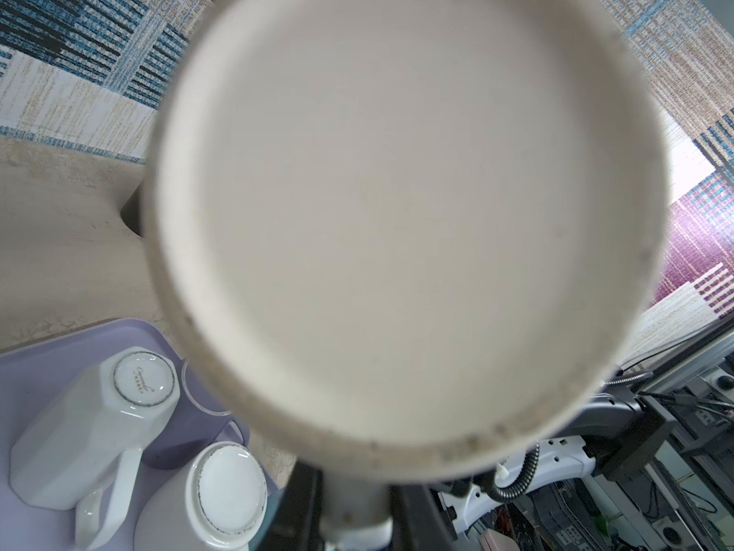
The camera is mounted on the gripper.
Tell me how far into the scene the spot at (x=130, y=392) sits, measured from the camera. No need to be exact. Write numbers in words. Twenty-four centimetres
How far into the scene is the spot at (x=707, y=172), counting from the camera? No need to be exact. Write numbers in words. Fifty-seven centimetres
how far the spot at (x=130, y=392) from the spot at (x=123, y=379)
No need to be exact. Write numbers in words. One centimetre
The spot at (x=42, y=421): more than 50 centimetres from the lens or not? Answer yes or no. No
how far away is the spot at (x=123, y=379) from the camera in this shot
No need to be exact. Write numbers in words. Twenty-four centimetres
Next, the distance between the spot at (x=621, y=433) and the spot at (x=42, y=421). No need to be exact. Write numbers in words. Fifty-six centimetres
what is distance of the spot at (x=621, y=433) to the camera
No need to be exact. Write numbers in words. Thirty-six centimetres
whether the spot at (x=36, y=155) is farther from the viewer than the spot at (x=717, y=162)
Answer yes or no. No
